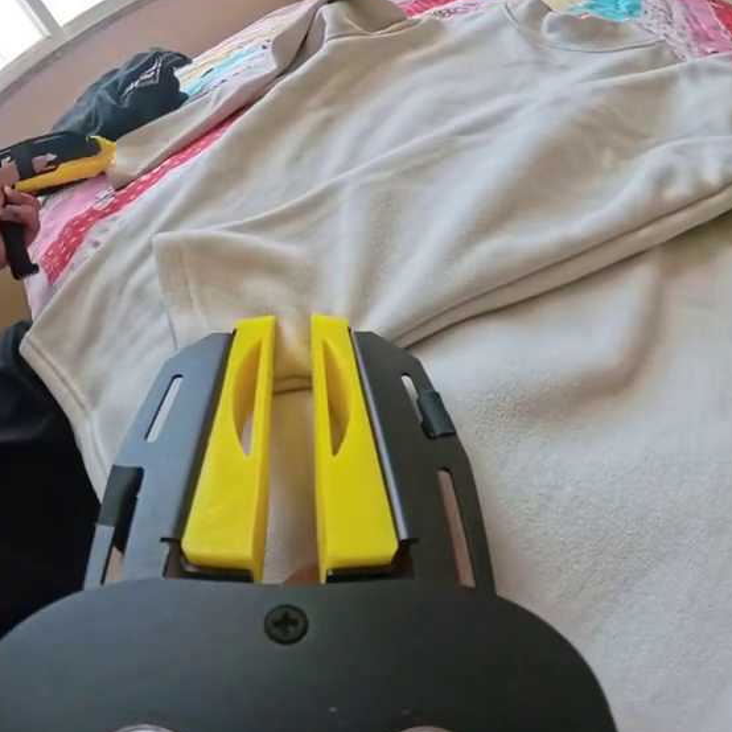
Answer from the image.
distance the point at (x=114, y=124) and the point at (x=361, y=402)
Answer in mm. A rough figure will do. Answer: 555mm
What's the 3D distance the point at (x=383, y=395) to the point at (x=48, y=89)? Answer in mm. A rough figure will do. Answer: 1483mm
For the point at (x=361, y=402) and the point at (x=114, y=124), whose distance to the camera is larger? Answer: The point at (x=114, y=124)
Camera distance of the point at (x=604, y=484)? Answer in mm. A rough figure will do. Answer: 106mm
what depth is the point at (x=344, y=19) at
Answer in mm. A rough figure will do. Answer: 300mm
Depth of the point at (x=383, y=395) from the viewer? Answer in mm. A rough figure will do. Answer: 94mm
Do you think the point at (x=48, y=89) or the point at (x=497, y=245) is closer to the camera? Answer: The point at (x=497, y=245)
